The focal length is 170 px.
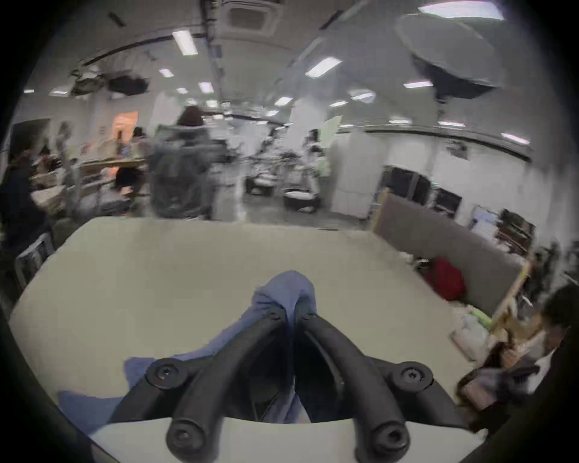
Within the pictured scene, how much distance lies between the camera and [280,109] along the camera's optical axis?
613.4 centimetres

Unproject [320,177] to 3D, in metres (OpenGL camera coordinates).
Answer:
(0.678, 1.191, -3.620)

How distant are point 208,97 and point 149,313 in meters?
8.053

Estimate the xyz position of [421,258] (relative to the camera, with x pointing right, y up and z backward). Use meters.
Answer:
(0.772, -0.157, -0.813)

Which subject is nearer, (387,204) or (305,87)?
(387,204)

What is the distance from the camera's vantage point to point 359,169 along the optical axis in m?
3.036

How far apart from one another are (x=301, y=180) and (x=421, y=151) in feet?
16.955

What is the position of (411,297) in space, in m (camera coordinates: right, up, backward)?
(0.527, -0.286, -0.591)

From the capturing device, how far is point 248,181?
3.468m

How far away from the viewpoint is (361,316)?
475 millimetres

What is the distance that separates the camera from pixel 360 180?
10.296 feet

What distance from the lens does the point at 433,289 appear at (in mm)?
661

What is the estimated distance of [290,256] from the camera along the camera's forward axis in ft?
2.406

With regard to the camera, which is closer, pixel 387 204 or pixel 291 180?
pixel 387 204

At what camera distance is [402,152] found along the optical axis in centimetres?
553.0

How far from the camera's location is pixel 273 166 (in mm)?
3693

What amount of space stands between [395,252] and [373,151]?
2723mm

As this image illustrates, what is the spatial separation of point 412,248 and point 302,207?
2207 millimetres

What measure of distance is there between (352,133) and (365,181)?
0.997 metres

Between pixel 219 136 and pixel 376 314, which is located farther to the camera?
pixel 219 136

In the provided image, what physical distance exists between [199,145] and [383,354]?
3.891 ft

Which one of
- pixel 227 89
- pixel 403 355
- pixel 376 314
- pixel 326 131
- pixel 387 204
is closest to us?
pixel 403 355

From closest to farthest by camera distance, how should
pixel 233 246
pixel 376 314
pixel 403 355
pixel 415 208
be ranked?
pixel 403 355 < pixel 376 314 < pixel 233 246 < pixel 415 208
